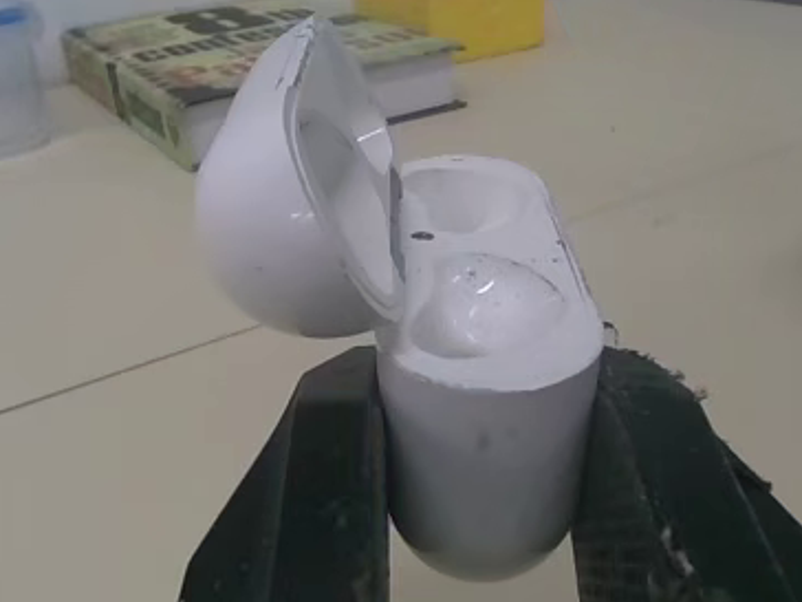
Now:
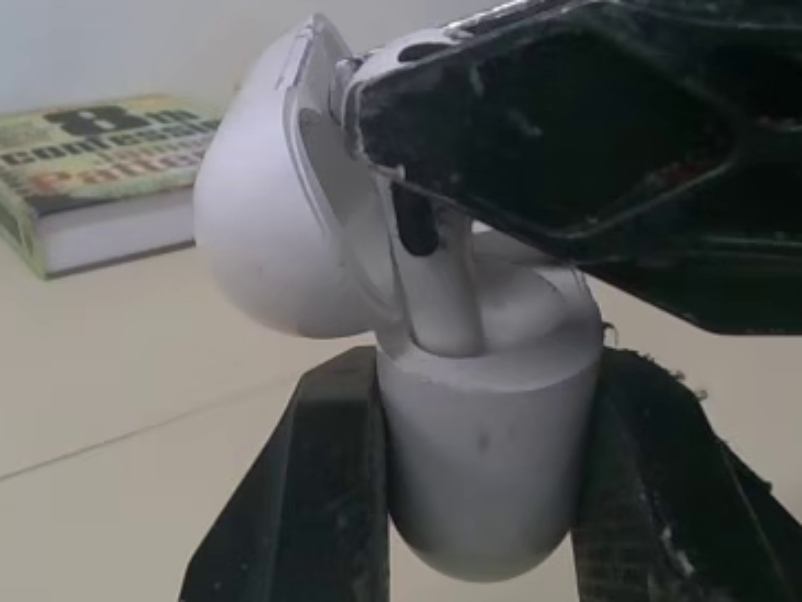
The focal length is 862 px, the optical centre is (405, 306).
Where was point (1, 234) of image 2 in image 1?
[138, 131]
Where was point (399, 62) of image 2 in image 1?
moved
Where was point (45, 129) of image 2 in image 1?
[169, 29]
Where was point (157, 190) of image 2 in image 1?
hidden
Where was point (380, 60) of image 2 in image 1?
moved
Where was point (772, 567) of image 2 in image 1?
on the gripper
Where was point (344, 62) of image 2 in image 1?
moved
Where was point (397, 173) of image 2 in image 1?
moved
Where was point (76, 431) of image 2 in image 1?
[243, 306]
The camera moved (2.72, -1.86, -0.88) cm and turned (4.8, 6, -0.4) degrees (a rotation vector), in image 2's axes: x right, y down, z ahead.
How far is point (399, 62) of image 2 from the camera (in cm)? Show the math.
Match in image 1: it moved, so can't triangulate
Depth by eye ≈ 6.2 cm
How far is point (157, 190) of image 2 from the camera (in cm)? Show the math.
Match in image 1: hidden, so can't triangulate
Depth by eye ≈ 44.6 cm
